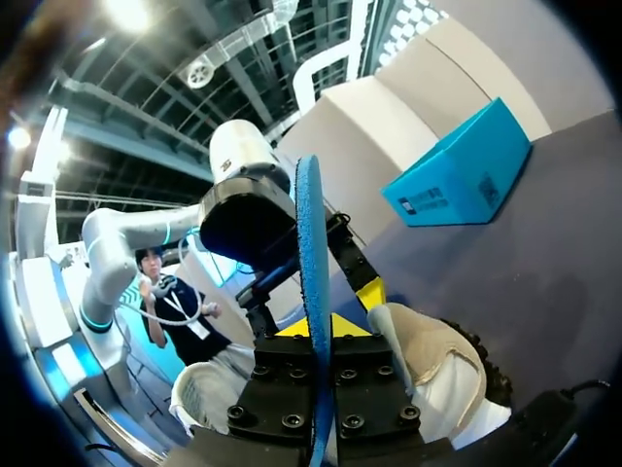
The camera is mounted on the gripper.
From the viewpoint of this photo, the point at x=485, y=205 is 25.4 cm away.
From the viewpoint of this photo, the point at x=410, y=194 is 44.5 cm away.
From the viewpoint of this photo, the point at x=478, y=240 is 25.2 cm away.
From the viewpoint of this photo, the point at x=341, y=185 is 176.8 cm away.
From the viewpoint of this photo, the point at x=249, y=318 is 18.0 cm away.
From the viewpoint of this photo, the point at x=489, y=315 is 14.2 cm away.
